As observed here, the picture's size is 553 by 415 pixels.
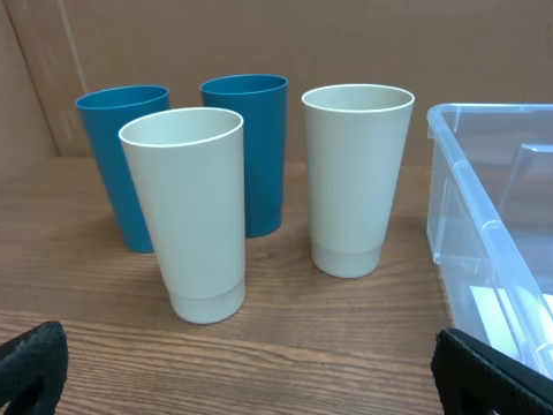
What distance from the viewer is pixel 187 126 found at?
30.8 cm

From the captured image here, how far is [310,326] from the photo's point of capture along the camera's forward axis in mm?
317

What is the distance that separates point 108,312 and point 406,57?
490 mm

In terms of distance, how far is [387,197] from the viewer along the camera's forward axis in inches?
13.17

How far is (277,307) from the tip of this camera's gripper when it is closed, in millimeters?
250

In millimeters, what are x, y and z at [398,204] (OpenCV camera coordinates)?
(155, -4, 490)

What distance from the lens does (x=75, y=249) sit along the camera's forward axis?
427 mm

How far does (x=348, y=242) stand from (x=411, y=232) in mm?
124

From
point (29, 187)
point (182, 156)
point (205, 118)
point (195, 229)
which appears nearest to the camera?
point (182, 156)

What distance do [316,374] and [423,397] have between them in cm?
7.4

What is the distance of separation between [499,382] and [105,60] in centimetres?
67.6

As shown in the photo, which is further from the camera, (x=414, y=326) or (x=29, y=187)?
(x=29, y=187)

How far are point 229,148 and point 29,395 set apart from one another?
19.6 cm

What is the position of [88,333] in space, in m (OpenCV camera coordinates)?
(-0.165, 0.110, 0.315)

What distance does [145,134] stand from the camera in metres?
0.291

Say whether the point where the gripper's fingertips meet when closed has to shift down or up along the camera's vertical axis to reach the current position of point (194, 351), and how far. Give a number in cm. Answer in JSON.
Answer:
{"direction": "down", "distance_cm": 8.2}

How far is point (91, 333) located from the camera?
0.315 m

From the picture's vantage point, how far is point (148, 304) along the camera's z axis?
34.5 centimetres

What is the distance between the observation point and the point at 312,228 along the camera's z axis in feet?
1.213

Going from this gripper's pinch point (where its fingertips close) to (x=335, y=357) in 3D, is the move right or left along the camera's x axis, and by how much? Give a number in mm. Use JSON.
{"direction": "right", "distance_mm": 52}

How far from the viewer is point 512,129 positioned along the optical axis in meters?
0.377

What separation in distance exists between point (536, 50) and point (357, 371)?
0.478 metres

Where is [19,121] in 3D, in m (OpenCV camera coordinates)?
(-0.455, -0.152, 0.629)

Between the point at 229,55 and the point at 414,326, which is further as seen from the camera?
the point at 229,55

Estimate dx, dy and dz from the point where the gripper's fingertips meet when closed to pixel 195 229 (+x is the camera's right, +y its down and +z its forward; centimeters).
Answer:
(-5.2, -1.8, 17.3)

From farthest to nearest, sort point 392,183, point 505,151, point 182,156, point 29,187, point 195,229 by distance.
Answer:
point 29,187 → point 505,151 → point 392,183 → point 195,229 → point 182,156
